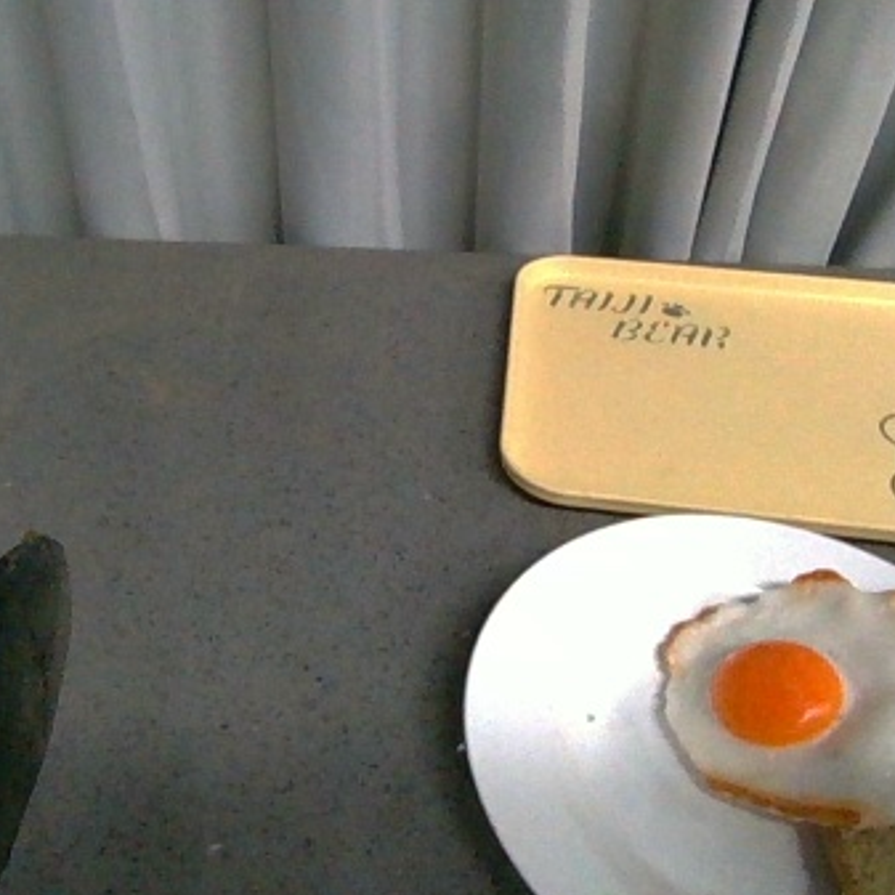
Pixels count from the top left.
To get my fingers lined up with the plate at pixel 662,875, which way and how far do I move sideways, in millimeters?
76 mm to the right, approximately.

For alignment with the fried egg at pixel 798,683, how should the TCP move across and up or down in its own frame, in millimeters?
You'd move 126 mm to the right and 201 mm down.

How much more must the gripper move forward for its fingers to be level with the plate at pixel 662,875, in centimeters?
Roughly 12.7 cm.

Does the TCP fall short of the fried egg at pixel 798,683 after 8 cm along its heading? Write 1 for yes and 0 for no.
1

